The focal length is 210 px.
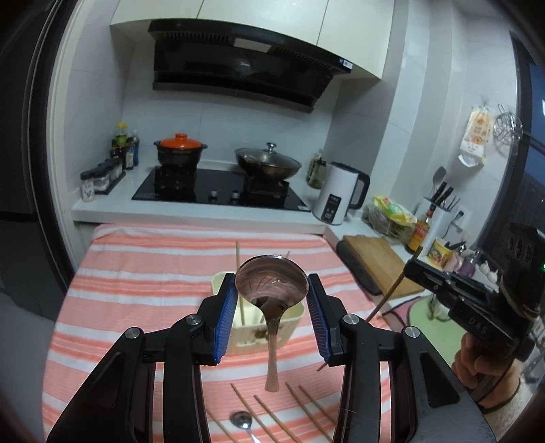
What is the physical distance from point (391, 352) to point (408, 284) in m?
0.670

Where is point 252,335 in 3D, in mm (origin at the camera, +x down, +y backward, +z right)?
(195, -335, -32)

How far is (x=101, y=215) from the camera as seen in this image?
1.868 feet

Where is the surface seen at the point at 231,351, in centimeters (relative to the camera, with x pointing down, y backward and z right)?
(24.5, -35.3, -7.6)

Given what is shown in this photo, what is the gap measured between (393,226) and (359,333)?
972mm

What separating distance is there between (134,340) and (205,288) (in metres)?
0.472

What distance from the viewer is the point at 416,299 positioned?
529 mm

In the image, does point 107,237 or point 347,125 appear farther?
point 347,125

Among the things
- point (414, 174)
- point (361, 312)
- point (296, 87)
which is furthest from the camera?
point (296, 87)

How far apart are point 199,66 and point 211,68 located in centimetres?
5.6

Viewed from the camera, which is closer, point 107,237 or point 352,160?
point 107,237

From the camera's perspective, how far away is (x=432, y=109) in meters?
0.669

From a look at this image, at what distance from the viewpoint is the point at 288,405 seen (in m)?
0.291

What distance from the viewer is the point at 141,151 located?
3.395 ft

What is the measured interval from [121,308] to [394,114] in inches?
48.33

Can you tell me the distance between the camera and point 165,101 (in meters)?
0.928

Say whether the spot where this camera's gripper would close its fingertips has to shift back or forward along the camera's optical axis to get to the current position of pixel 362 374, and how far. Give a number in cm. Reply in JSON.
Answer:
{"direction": "back", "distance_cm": 8.1}

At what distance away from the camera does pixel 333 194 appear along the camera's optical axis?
0.822m

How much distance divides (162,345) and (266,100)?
127.9cm

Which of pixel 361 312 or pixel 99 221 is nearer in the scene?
pixel 361 312

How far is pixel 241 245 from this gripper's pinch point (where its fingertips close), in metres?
0.578

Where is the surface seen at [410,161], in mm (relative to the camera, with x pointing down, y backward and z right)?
(-324, -862, 710)

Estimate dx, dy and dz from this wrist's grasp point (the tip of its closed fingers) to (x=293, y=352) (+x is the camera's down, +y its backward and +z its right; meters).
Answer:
(0.247, -0.274, 0.050)

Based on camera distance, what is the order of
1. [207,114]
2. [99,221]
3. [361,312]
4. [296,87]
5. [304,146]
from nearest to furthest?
[361,312], [99,221], [296,87], [207,114], [304,146]

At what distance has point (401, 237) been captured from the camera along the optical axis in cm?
86.8

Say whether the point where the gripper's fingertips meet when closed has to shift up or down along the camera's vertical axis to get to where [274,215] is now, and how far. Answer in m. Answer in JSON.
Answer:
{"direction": "up", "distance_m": 0.073}

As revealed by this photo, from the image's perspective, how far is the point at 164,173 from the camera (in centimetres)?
84.3
